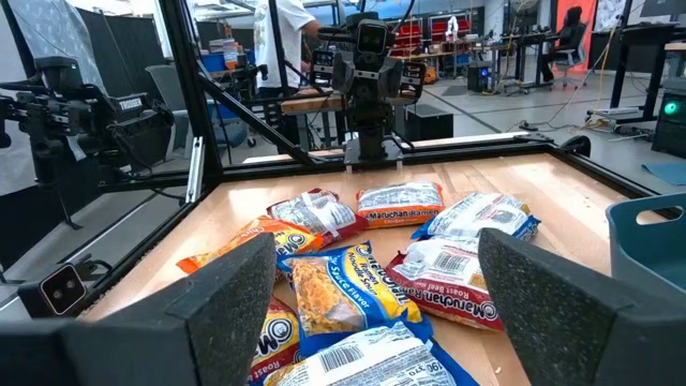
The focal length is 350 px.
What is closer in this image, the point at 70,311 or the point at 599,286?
the point at 599,286

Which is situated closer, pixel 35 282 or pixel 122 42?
pixel 35 282

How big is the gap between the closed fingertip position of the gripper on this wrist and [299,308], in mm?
205

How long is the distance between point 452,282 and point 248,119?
58.2cm

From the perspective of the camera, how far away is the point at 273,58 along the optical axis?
2.096 metres

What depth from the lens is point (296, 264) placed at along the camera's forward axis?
1.131ft

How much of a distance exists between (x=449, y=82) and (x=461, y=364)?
18.661 feet

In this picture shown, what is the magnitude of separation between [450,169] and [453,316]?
1.426 ft

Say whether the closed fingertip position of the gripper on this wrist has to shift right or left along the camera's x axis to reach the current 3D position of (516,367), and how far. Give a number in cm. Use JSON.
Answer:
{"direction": "right", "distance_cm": 12.2}

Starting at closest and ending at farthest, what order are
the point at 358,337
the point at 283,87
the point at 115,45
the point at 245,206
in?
the point at 358,337, the point at 245,206, the point at 283,87, the point at 115,45

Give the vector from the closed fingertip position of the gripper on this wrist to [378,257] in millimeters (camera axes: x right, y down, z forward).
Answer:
(36, 62, 333)

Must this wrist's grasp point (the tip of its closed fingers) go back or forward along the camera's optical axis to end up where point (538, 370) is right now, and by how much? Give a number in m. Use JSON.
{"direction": "back", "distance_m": 0.030}

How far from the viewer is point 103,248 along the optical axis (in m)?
2.186

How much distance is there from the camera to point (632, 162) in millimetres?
2731

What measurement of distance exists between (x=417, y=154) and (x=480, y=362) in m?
0.534

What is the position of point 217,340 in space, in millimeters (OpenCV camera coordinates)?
(-24, 28, 67)

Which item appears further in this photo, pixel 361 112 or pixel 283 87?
pixel 283 87

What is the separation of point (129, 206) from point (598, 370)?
10.835ft

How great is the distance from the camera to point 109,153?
792 millimetres

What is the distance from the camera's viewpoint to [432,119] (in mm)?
2275

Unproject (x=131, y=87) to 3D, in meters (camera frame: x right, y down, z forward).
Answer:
(-2.136, -1.080, 3.498)

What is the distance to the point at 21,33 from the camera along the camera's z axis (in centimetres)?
252.2

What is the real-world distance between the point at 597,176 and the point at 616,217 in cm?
29.3

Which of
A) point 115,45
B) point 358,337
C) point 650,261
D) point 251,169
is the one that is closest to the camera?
point 358,337

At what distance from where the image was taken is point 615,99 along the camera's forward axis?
12.046ft

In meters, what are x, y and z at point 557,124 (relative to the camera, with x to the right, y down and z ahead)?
(2.276, -0.729, 3.644)

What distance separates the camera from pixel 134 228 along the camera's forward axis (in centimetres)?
241.6
